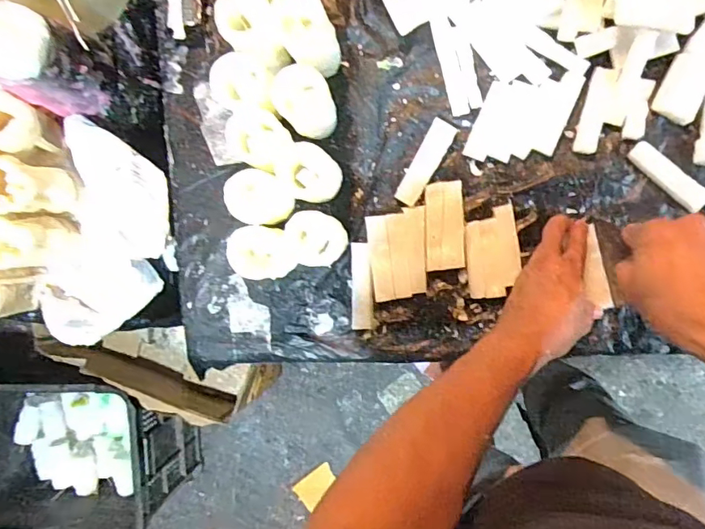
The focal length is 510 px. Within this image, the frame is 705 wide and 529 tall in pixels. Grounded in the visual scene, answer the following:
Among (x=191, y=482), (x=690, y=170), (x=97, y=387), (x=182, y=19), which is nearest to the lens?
(x=690, y=170)

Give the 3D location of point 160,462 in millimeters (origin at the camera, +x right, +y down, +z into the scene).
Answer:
(-477, 493, 1300)

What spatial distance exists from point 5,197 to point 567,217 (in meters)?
0.608

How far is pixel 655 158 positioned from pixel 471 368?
1.040 feet

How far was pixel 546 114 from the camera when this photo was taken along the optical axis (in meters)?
0.555

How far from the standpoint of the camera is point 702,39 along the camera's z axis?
518mm

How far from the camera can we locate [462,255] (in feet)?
1.869

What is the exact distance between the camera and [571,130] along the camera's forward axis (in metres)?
0.557

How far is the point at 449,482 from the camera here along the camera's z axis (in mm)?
366

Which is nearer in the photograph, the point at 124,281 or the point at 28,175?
the point at 28,175

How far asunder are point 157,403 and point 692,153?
106.9 cm

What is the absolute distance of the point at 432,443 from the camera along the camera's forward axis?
378 mm

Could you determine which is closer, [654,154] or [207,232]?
[654,154]

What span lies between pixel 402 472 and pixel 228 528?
1.456 m

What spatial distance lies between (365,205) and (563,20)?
289mm

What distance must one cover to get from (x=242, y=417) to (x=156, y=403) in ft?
1.228

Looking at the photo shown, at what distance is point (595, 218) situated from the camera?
544mm

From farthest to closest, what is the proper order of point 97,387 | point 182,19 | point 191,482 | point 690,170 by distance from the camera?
point 191,482 > point 97,387 > point 182,19 > point 690,170

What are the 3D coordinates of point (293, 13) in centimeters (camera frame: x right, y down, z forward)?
(-5.6, -24.1, 49.5)

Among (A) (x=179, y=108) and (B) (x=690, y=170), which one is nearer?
(B) (x=690, y=170)

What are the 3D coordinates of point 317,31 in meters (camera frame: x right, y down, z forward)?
(-0.034, -0.231, 0.509)

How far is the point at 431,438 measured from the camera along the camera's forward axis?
0.381 metres

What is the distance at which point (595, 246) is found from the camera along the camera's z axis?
544 millimetres
